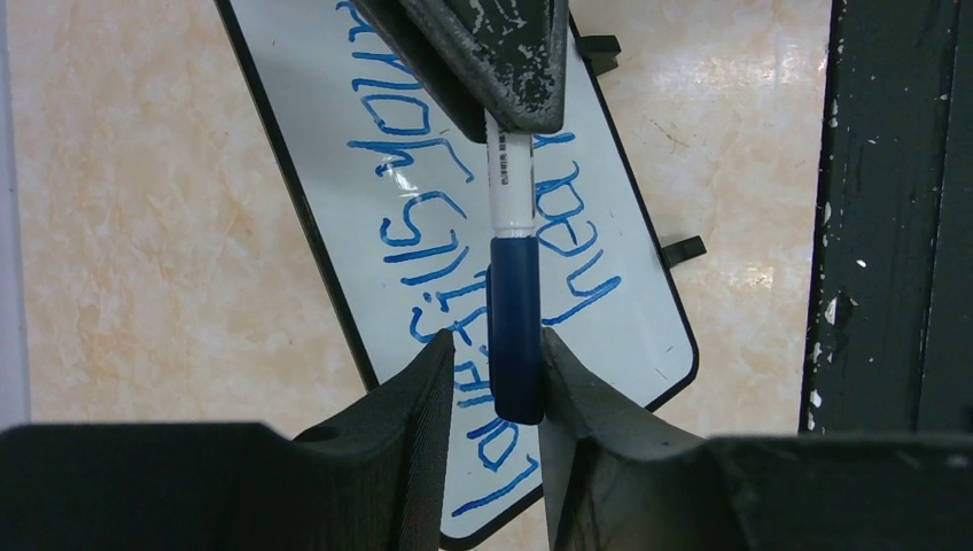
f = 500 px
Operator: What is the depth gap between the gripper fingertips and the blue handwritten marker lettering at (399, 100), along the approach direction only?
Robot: Roughly 145 mm.
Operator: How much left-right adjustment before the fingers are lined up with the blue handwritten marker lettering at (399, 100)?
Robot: Left by 48 mm.
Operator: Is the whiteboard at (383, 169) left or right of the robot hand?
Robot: Left.
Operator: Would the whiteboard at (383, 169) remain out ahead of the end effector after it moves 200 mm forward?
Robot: No.
